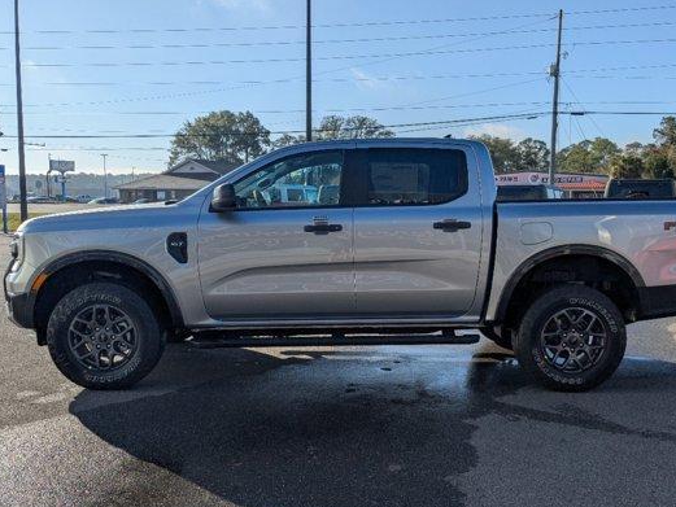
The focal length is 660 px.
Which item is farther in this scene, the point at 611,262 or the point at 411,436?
the point at 611,262

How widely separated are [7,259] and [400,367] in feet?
41.6

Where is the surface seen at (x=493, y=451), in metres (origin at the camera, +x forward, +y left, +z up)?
(4.12, -0.98, -1.25)

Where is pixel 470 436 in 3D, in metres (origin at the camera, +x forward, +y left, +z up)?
(4.40, -0.89, -1.22)

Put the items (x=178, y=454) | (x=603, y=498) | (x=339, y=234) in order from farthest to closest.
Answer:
(x=339, y=234)
(x=178, y=454)
(x=603, y=498)

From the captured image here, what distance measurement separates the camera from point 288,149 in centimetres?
543

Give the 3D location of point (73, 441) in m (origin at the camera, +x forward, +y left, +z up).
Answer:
(4.36, 1.74, -1.24)

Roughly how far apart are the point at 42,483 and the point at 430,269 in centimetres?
307

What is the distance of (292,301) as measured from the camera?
209 inches

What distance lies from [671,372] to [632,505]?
3054 millimetres

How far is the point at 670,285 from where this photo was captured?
17.6 ft

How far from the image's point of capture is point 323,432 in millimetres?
4493

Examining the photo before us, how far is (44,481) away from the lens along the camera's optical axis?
3.75 metres

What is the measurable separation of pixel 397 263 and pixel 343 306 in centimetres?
56

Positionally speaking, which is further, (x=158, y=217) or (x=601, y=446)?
(x=158, y=217)

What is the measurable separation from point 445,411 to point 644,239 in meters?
2.12

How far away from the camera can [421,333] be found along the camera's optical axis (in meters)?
5.54

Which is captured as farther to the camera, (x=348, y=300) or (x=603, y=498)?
(x=348, y=300)

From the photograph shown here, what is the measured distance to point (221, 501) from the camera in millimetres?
3489

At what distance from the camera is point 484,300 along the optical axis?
5.36 metres

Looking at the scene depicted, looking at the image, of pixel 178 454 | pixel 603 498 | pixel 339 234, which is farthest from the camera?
pixel 339 234

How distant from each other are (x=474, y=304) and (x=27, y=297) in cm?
357

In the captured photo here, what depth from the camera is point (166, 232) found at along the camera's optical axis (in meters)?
5.24
